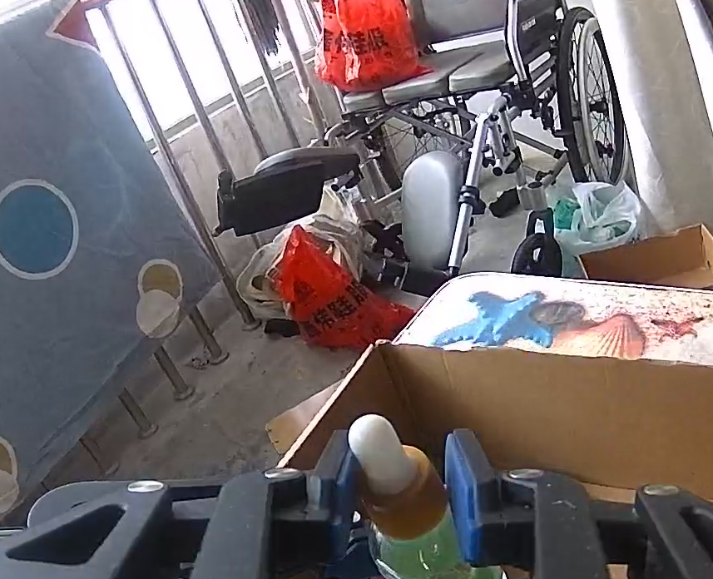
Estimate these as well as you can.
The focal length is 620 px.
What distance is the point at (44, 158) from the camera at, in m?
Approximately 1.288 meters.
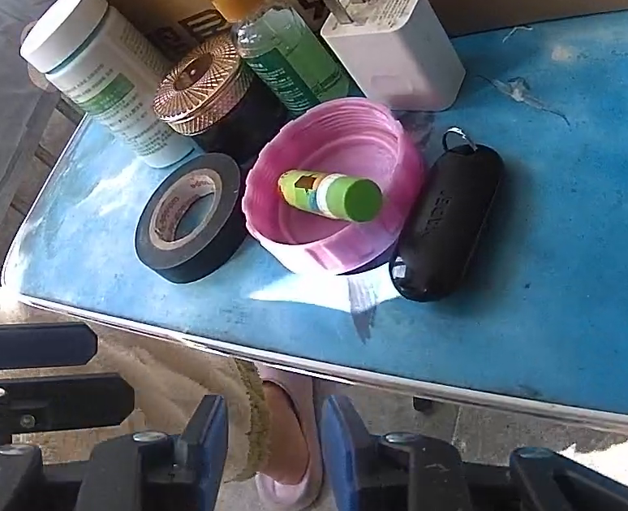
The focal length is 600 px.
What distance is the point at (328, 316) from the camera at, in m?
Approximately 0.230 meters.
